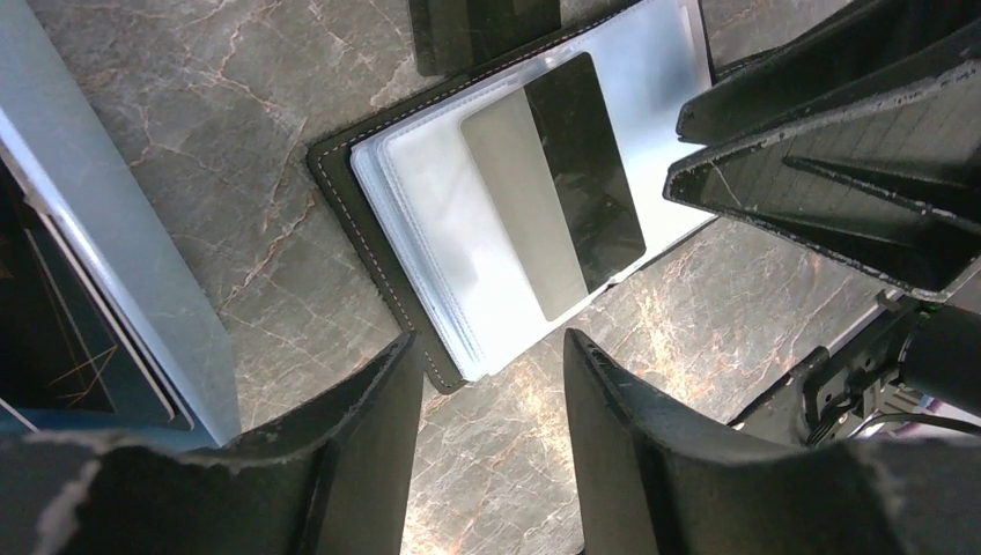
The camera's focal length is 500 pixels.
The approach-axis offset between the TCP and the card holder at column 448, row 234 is thirty-eight millimetres.
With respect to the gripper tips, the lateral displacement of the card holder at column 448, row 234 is fifteen millimetres to the left.
